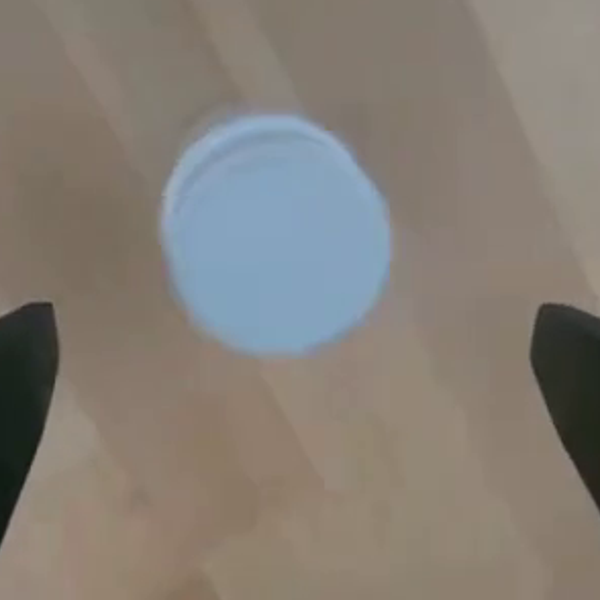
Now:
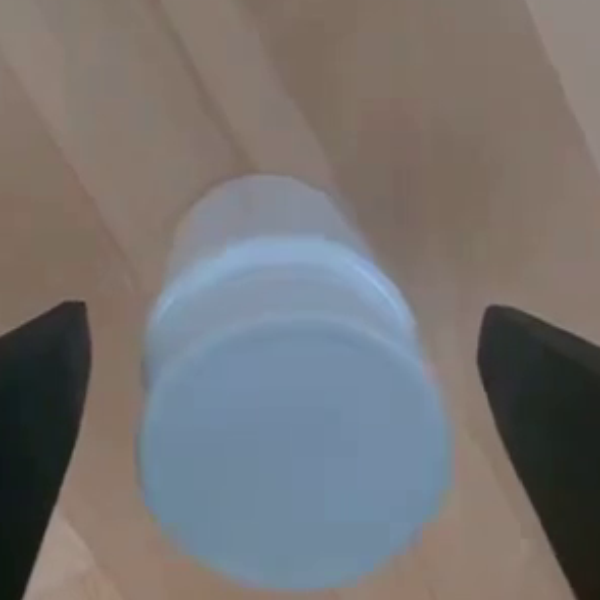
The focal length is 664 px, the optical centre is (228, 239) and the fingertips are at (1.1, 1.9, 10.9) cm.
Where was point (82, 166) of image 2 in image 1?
[105, 94]
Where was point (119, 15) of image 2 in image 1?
out of view
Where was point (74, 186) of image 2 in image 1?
[98, 110]
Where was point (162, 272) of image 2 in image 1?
[168, 176]
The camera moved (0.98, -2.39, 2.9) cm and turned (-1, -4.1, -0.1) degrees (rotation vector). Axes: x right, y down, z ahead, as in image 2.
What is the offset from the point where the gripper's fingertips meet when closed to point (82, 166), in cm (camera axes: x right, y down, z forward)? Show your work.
Same point in image 1: (105, 94)
Lens distortion: small
Corrected for the turn = (105, 94) rotated by (1, 4.1, 0.1) degrees = (153, 83)
Parallax in y = 83 - 166 = -83 px
Pixels from centre = 83 - 239 = -156 px
Depth = (focal length * move down - pixels from centre * move ahead) / parallax = (664 * (-2.39) - (-156) * 2.9) / (-83) = (-1586.96 - (-452.4)) / (-83) = -1134.56 / (-83) = 13.7 cm
Right of the camera = (x - centre x) * depth / focal length = (82 - 228) * 13.7 / 664 = -3.0 cm
Down from the camera = (y - centre y) * depth / focal length = (166 - 239) * 13.7 / 664 = -1.5 cm
From the fingertips = (right, down, depth) - fingertips = (-3.0, -1.5, 13.7) - (1.1, 1.9, 10.9) = (-4.1, -3.4, 2.8) cm
Would the fingertips close on that exact spot? no
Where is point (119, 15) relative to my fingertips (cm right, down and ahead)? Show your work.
Same point in image 1: out of view, so can't triangulate
Estimated depth ≈ 12.5 cm
Right of the camera = (x - centre x) * depth / focal length = (119 - 228) * 12.5 / 664 = -2.1 cm
Down from the camera = (y - centre y) * depth / focal length = (15 - 239) * 12.5 / 664 = -4.2 cm
From the fingertips = (right, down, depth) - fingertips = (-2.1, -4.2, 12.5) - (1.1, 1.9, 10.9) = (-3.2, -6.1, 1.6) cm
Would the fingertips close on that exact spot? no
